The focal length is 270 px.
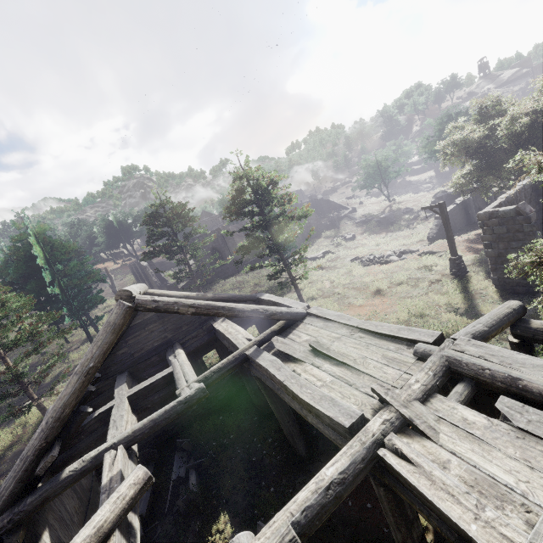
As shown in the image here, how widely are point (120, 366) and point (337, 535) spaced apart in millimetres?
9104

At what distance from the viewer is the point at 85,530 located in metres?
4.16

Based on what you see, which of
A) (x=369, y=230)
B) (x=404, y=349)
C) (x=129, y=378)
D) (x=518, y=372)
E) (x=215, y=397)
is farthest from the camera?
(x=369, y=230)

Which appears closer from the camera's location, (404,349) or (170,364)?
(404,349)

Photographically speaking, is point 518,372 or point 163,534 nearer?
point 518,372

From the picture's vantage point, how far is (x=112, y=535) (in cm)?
431

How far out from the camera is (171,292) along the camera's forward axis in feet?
38.4

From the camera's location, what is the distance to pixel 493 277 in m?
14.5

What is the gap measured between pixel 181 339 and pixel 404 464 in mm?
9896

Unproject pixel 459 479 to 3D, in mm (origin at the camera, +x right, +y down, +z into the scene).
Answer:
(2285, 2532, 3301)

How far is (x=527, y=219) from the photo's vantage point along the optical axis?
1216 cm

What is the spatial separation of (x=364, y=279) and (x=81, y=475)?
62.1 ft

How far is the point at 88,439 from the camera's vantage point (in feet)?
26.6

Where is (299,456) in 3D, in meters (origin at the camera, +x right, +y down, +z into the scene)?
(0.98, 6.41, 9.38)

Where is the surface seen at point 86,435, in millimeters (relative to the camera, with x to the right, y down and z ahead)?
(-5537, 4904, 8109)

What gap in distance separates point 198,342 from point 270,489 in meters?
5.99

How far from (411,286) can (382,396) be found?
15136mm

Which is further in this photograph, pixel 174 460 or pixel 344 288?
pixel 344 288

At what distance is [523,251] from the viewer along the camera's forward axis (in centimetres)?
1291

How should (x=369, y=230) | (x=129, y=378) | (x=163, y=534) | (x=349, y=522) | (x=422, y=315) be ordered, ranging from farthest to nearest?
(x=369, y=230) > (x=422, y=315) > (x=129, y=378) > (x=163, y=534) > (x=349, y=522)

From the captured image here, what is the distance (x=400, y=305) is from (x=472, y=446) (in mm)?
12484

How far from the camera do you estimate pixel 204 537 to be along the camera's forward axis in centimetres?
789

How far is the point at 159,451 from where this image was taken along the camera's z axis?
1118cm
